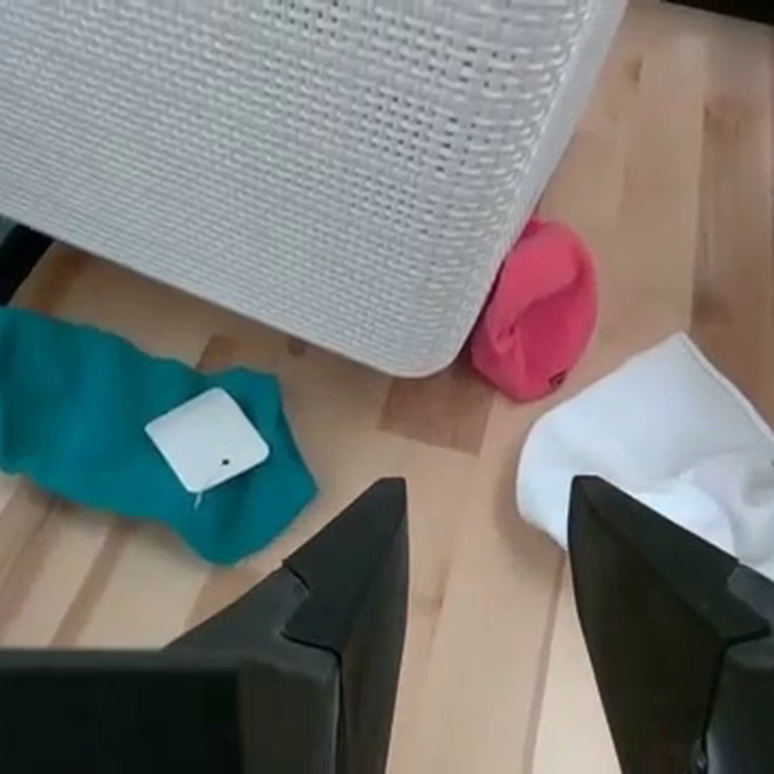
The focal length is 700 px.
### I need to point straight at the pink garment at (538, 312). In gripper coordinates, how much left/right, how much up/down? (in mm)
43 mm to the right, 21 mm down.

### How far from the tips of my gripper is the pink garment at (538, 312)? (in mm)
216 mm.

